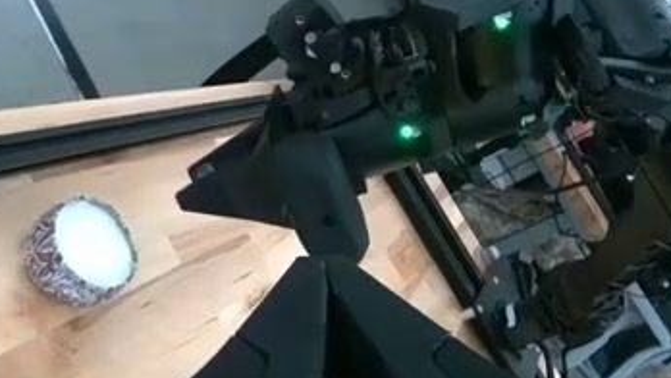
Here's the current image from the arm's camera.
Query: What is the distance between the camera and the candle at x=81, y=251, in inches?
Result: 13.4 in.
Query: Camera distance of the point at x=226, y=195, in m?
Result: 0.358 m.
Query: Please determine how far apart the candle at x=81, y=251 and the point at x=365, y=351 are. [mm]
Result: 303 mm.
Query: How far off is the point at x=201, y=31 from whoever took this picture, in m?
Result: 2.329 m.
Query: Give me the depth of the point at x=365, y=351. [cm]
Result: 7.7 cm.
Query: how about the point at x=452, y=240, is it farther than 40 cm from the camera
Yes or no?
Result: Yes.
